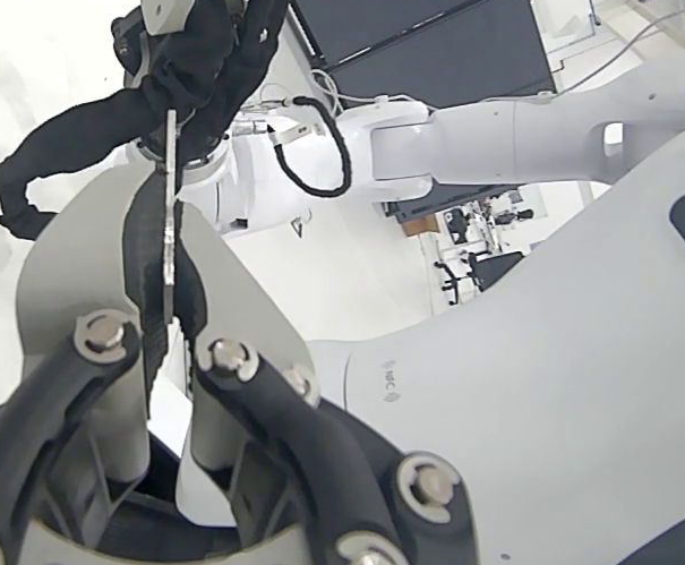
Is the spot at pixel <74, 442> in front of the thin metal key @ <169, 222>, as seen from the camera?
yep
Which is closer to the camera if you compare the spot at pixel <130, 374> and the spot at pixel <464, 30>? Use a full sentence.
Between the spot at pixel <464, 30> and the spot at pixel <130, 374>, the nearer to the camera turns out to be the spot at pixel <130, 374>.
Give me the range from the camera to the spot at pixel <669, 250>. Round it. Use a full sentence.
The spot at pixel <669, 250> appears at a camera distance of 41 centimeters.
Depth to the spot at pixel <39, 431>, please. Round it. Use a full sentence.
In camera coordinates, the spot at pixel <39, 431> has a depth of 7 centimeters.
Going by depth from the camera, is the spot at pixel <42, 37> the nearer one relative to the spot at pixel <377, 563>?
nope
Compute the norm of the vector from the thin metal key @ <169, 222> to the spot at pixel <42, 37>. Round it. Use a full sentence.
A string stretched from the thin metal key @ <169, 222> to the spot at pixel <42, 37> would measure 48 centimeters.
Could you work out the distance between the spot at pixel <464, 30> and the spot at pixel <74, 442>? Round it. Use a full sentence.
The direct distance between the spot at pixel <464, 30> and the spot at pixel <74, 442> works out to 452 centimeters.
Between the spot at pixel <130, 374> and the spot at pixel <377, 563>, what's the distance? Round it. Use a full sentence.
As the crow flies, the spot at pixel <130, 374> to the spot at pixel <377, 563> is 4 centimeters.
